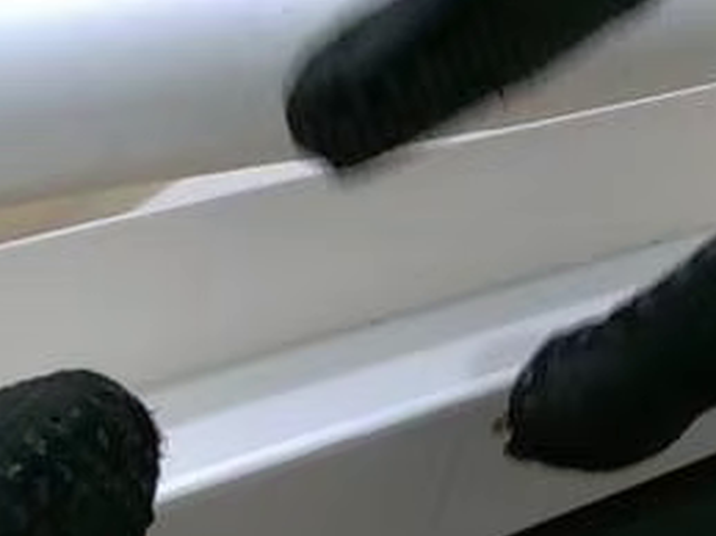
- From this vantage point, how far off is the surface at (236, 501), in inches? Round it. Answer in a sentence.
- The distance from the camera to the surface at (236, 501) is 6 inches.
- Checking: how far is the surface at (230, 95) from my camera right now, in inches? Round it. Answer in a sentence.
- The estimated depth of the surface at (230, 95) from the camera is 7 inches.
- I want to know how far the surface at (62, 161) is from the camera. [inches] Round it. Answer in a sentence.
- Measured from the camera, the surface at (62, 161) is 7 inches away.
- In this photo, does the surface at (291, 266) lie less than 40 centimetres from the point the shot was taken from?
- Yes
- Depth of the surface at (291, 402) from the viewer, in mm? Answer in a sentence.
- Seen from the camera, the surface at (291, 402) lies at a depth of 194 millimetres.
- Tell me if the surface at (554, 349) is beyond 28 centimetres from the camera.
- No
